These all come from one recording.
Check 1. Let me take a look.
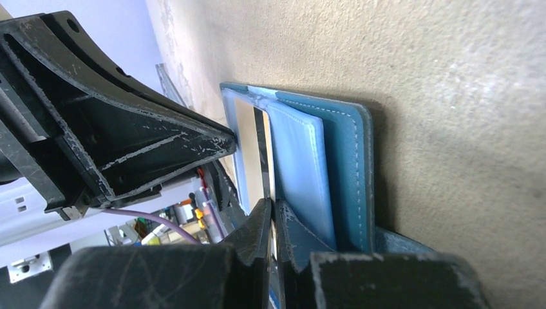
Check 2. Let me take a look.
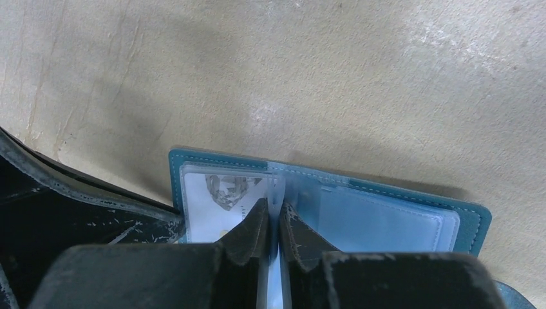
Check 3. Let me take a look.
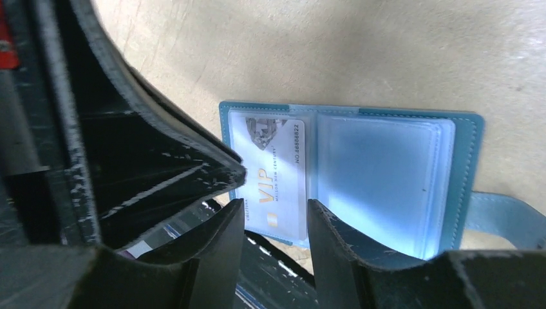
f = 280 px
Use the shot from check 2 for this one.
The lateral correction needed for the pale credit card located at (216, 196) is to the left.
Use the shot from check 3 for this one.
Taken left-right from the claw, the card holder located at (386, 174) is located 60 millimeters right.
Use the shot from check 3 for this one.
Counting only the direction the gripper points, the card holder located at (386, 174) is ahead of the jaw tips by 14 millimeters.
